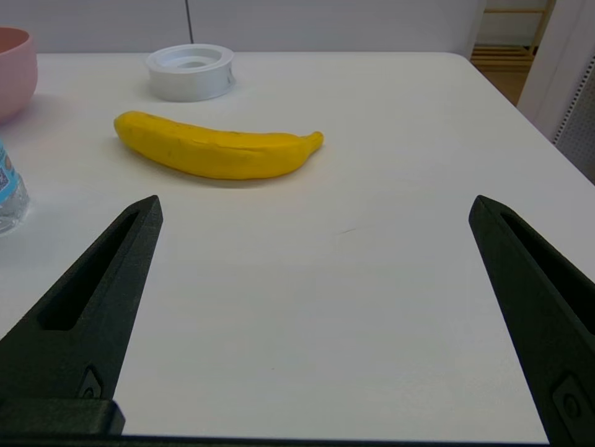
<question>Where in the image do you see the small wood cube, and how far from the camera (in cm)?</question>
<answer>Small wood cube not visible</answer>
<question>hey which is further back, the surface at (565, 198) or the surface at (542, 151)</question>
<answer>surface at (542, 151)</answer>
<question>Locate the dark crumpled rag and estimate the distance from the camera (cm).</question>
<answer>Not visible</answer>
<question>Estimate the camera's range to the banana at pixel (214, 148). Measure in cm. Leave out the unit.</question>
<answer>33.5</answer>
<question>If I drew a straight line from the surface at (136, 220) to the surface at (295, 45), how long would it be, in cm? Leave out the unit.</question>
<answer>57.9</answer>
